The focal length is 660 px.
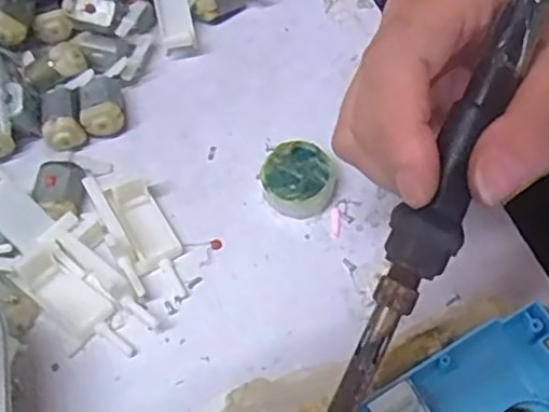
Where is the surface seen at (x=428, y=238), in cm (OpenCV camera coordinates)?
(4.5, 1.0, 19.1)

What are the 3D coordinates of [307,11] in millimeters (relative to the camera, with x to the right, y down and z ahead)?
(19, -113, 375)

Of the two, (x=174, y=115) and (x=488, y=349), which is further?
(x=174, y=115)

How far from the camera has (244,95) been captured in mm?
348

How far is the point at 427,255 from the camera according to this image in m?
0.193

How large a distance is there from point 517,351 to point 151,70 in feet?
0.769

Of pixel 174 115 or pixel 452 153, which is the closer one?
pixel 452 153

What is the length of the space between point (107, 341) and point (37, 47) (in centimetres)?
17.6

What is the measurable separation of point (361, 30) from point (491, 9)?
169mm

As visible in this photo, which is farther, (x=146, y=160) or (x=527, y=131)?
(x=146, y=160)

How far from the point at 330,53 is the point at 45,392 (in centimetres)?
21.1

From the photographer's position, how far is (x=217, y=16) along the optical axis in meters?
0.369

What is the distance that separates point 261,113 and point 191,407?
0.146 meters

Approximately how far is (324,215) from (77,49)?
0.496 ft

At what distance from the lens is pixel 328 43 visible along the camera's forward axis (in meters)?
0.362

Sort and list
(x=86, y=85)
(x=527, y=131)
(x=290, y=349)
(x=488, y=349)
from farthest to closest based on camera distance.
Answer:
(x=86, y=85)
(x=290, y=349)
(x=488, y=349)
(x=527, y=131)

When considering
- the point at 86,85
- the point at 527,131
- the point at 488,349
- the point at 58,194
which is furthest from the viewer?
the point at 86,85

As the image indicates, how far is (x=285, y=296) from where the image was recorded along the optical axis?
288 millimetres

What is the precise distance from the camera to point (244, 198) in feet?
1.028

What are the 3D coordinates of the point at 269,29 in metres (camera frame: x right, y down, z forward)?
(-0.003, -0.100, 0.370)

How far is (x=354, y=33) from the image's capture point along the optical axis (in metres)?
0.363

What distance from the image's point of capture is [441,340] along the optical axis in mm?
229

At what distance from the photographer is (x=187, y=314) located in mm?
287
